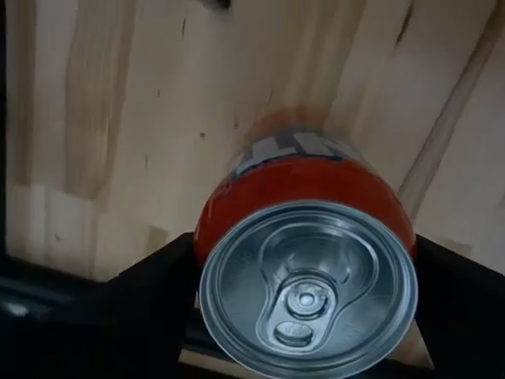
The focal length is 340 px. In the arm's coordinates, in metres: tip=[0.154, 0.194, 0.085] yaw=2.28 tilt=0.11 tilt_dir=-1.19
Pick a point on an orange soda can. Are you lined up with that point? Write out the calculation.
Orange soda can: at (306, 227)
Spot straight below the gripper: (301, 252)
Error right in the image ≈ 0.002 m
Error up in the image ≈ 0.016 m
Image right, in the arm's axes = (cos(yaw), sin(yaw)) = (cos(2.28), sin(2.28)) = (-0.651, 0.759)
Image up, in the arm's axes = (-sin(yaw), cos(yaw)) = (-0.759, -0.651)
Move = error right × image right + error up × image up = 0.002 × (-0.651, 0.759) + 0.016 × (-0.759, -0.651) = (-0.013, -0.009) m
New position = tip + move = (0.154, 0.194) + (-0.013, -0.009) = (0.141, 0.185) m
Distance to move = √((-0.013)² + (-0.009)²) = 0.016 m
Lined up (within 0.02 m)? 0.016 < 0.02, so yes
